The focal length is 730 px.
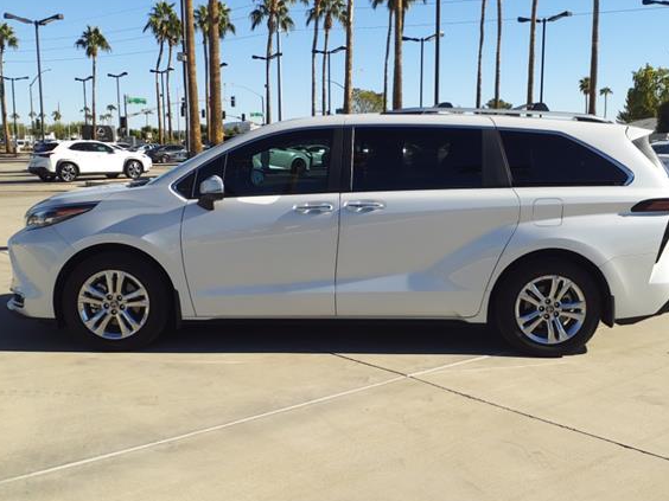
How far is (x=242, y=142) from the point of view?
17.4 ft

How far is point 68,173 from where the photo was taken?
2729 centimetres

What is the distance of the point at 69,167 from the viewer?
27225 mm

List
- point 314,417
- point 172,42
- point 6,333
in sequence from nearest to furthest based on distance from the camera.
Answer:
1. point 314,417
2. point 6,333
3. point 172,42

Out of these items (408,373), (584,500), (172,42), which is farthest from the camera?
(172,42)

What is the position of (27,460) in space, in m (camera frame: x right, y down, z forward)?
(-1.53, 1.05, 3.66)

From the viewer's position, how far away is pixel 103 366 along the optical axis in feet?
16.8

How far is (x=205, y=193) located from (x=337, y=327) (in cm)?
165

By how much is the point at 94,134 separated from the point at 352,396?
64575 mm

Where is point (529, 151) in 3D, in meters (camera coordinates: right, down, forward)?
(1.41, -0.72, 5.25)

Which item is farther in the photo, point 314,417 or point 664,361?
point 664,361

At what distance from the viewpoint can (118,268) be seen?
5.30m

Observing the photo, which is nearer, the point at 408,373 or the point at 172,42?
the point at 408,373

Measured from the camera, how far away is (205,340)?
5.72 m

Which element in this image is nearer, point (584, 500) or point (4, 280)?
point (584, 500)

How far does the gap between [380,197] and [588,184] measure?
1.50 metres

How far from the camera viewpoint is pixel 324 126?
5.33 metres

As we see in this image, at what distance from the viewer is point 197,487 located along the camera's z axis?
3.35 m

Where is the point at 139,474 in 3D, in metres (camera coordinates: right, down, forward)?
(-0.93, 1.07, 3.49)

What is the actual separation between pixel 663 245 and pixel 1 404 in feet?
14.7

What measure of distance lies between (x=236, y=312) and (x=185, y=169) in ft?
3.63

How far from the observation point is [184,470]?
3518mm

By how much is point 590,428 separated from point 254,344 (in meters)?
2.61
